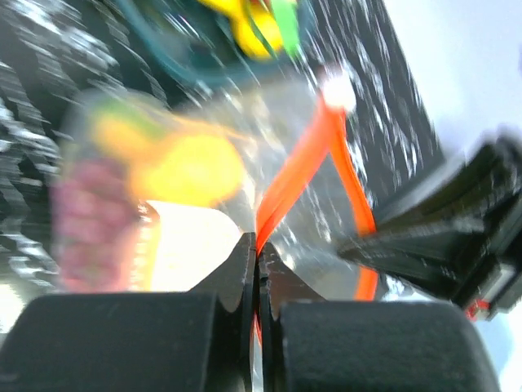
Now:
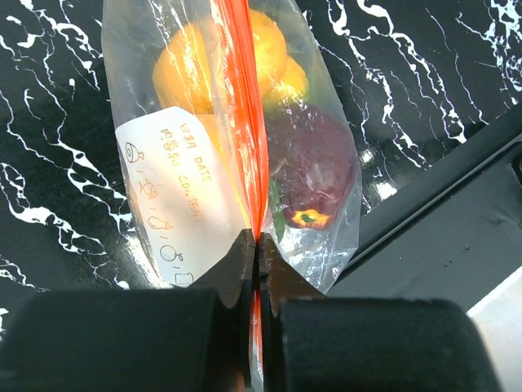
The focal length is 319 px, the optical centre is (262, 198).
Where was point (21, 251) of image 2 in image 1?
out of view
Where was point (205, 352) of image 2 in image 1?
on the gripper
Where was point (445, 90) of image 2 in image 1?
[319, 201]
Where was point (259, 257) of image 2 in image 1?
on the gripper
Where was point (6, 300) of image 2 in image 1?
out of view
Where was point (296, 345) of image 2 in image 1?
on the gripper
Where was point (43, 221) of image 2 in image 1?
out of view
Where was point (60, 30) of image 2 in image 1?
[30, 137]
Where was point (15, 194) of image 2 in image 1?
out of view
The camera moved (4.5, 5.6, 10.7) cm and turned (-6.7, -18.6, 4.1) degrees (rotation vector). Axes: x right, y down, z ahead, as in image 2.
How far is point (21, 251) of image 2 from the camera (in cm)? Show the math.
Match in image 1: out of view, so can't triangulate
Estimated depth ≈ 27.4 cm
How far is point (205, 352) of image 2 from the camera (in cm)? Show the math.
Match in image 1: it moves with the camera, so can't triangulate
Estimated depth ≈ 3.4 cm
